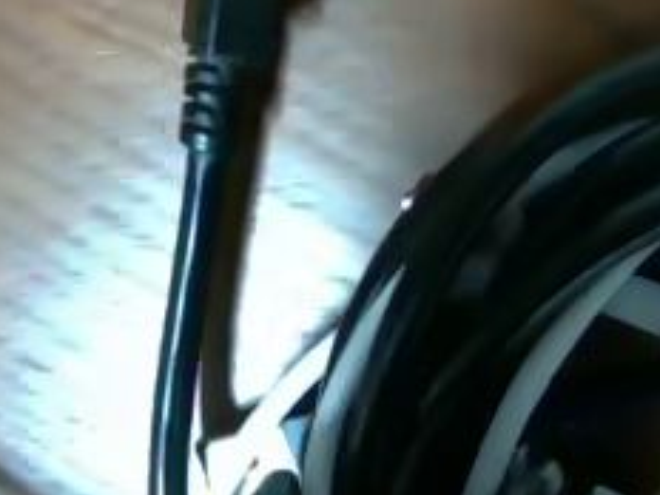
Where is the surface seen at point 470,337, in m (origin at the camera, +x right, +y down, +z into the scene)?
(0.013, 0.008, 0.085)

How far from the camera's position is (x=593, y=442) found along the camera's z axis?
9.6 centimetres

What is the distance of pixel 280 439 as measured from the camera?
0.101 meters

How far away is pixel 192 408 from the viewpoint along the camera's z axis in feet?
0.345

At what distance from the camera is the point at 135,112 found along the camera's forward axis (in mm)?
101

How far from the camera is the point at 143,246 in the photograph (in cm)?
10.5

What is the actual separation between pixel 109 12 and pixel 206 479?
5.3cm

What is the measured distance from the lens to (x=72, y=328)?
0.110m

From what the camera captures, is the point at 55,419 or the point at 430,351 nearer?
the point at 430,351

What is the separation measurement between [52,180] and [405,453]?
0.165 ft

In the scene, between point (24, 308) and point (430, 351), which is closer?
point (430, 351)

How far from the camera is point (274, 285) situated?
103 millimetres

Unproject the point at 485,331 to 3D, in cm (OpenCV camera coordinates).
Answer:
(1.4, 0.8, 8.4)

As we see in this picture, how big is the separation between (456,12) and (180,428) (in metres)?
0.054

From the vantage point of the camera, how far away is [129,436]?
0.113 m

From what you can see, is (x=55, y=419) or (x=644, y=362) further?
(x=55, y=419)

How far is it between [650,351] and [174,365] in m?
0.050

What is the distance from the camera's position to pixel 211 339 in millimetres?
106

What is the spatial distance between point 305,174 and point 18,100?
34 mm

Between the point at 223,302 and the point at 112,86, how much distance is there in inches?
1.05

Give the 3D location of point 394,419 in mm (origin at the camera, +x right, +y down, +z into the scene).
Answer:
(6, 16, 88)
